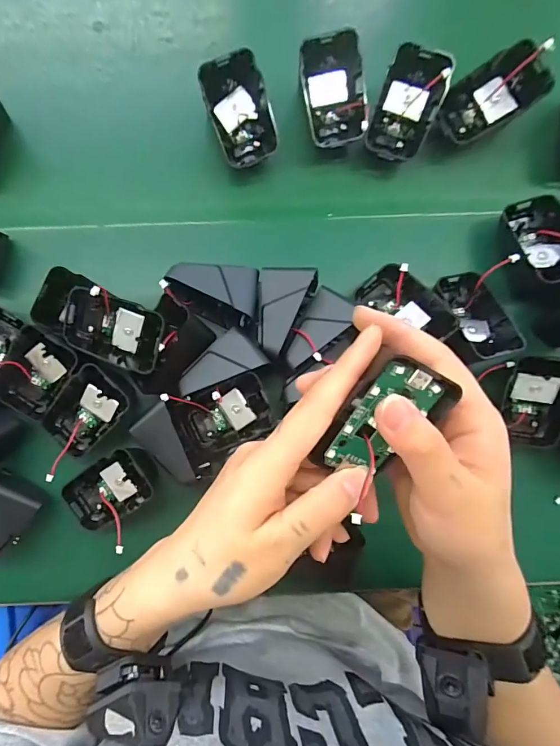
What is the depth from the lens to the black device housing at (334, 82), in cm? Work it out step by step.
Edge pixels: (325, 34), (342, 148)
Physical span across the line of sight ~ 8.5 cm
Span in the image = sqrt((342 - 325)**2 + (148 - 34)**2) = 115 px
Focal length ~ 410 px
Depth = focal length * physical span / span in the image = 410 * 8.5 / 115 = 30.3 cm
